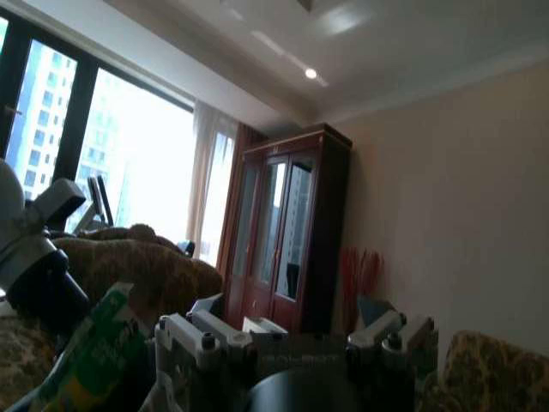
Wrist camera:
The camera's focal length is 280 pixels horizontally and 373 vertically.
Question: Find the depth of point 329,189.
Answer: Point 329,189 sits about 271.9 centimeters away.

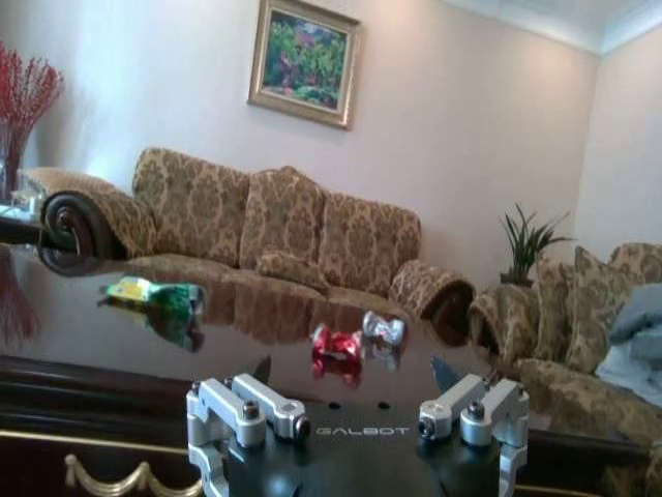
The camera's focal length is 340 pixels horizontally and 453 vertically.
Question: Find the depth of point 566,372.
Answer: Point 566,372 sits about 139.0 centimeters away.

